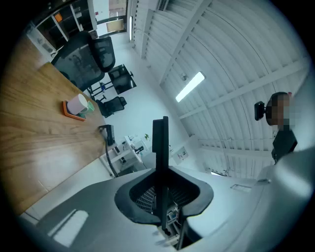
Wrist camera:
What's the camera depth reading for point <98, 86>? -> 2.2 metres
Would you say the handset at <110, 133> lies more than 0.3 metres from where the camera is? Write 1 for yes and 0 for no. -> 1
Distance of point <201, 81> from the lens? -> 1.2 metres
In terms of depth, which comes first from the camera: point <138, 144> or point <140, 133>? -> point <138, 144>
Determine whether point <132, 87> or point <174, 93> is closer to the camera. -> point <132, 87>
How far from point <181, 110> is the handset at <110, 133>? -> 2.6 metres
